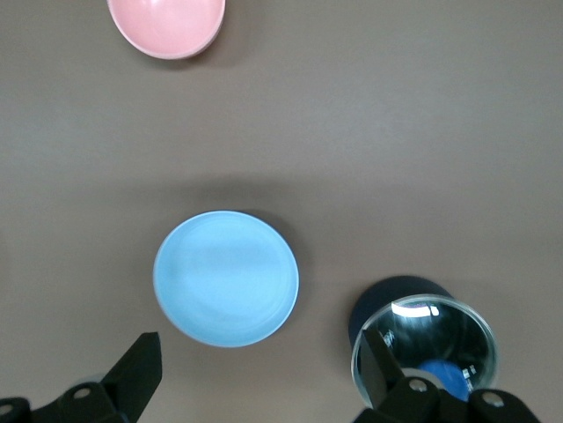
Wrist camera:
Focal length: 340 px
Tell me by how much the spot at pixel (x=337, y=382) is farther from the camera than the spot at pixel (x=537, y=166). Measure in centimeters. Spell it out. seven centimetres
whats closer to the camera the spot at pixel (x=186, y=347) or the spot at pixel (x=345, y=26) the spot at pixel (x=345, y=26)
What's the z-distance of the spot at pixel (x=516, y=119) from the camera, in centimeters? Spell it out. forty-two centimetres
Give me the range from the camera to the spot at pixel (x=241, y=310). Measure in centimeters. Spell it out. forty-nine centimetres
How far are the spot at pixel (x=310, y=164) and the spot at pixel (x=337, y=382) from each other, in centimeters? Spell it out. thirty-two centimetres
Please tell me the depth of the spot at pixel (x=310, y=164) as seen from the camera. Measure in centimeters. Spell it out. forty-six centimetres
